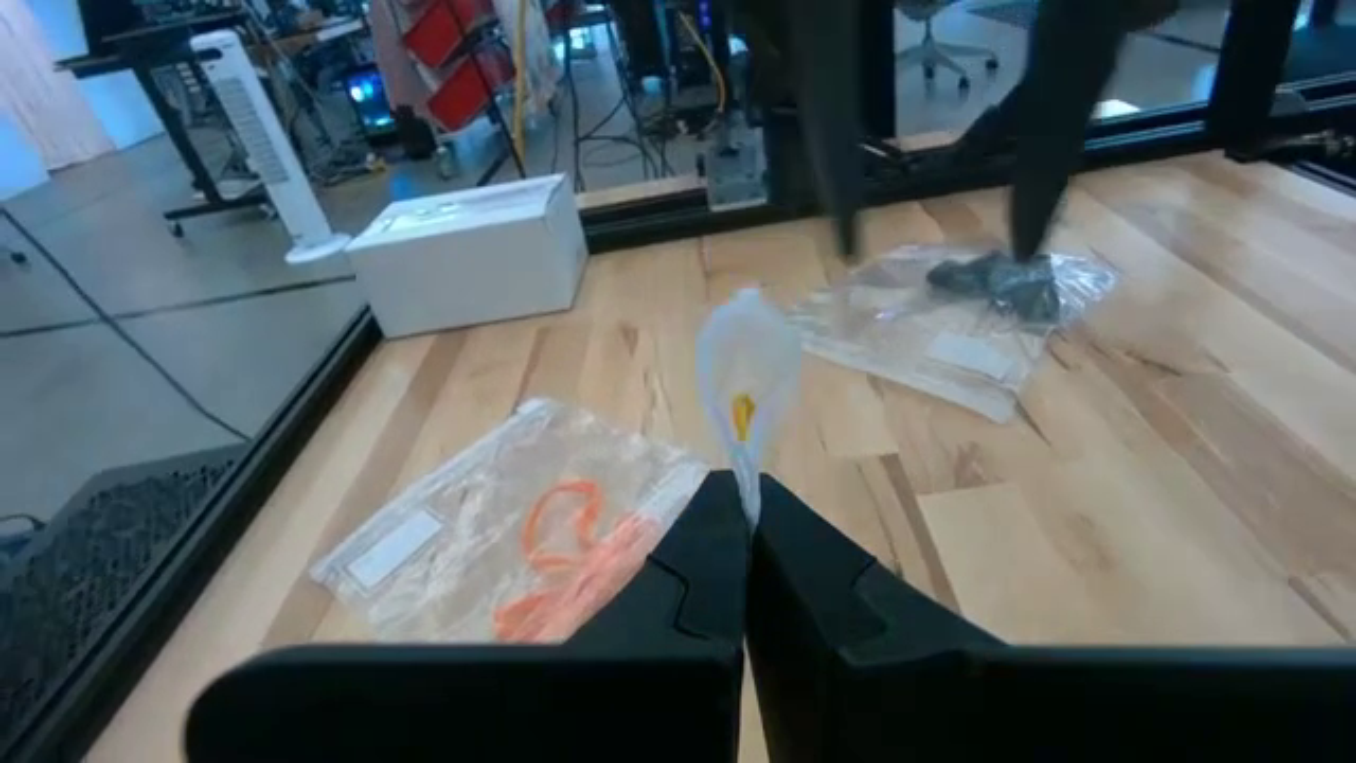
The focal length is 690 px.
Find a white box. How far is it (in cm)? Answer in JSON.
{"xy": [469, 257], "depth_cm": 50.8}
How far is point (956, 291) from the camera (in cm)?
43.8
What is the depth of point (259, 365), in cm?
228.1
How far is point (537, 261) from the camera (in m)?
0.51
